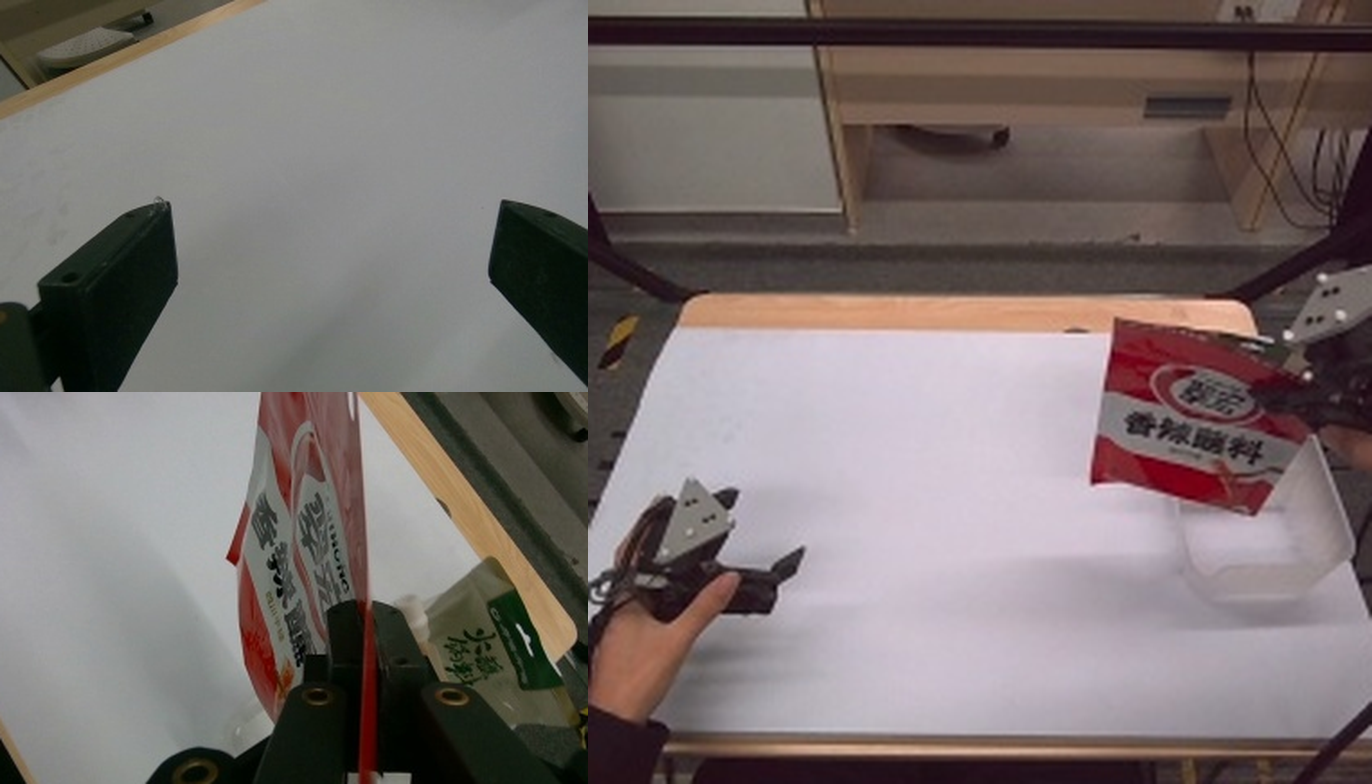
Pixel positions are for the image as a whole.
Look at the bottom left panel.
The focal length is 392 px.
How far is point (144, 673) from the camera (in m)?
0.338
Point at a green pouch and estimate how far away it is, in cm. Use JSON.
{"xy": [488, 653], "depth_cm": 32.4}
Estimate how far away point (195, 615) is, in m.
0.365
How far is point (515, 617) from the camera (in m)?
0.279
